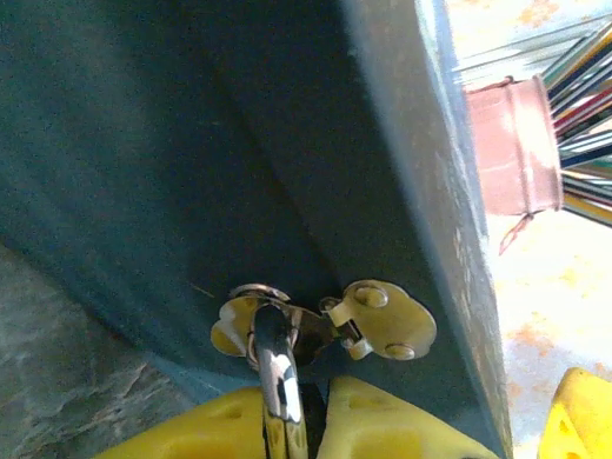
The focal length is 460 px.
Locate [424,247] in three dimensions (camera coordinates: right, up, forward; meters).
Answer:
(0.016, -0.002, 0.062)

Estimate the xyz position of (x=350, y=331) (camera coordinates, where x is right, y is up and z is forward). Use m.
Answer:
(0.007, -0.017, 0.078)

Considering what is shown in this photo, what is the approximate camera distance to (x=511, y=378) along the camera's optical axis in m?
0.620

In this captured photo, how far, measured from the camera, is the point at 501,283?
65.9cm

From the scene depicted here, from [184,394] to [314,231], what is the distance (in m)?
0.079

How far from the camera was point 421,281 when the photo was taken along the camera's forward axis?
0.067 m

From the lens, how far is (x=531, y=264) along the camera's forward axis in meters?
0.650

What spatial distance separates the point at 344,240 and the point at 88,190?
0.038 metres

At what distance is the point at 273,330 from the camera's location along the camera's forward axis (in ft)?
0.237

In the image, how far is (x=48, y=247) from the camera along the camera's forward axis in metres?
0.082

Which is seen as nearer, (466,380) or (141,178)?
(141,178)

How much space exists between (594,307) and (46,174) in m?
0.687

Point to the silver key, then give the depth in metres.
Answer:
(277, 365), 0.069 metres

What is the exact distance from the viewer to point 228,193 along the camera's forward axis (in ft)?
0.204

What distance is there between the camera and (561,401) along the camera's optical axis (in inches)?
6.44

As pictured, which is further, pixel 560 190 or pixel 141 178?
pixel 560 190

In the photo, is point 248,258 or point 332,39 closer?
point 332,39

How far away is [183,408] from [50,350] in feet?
0.140
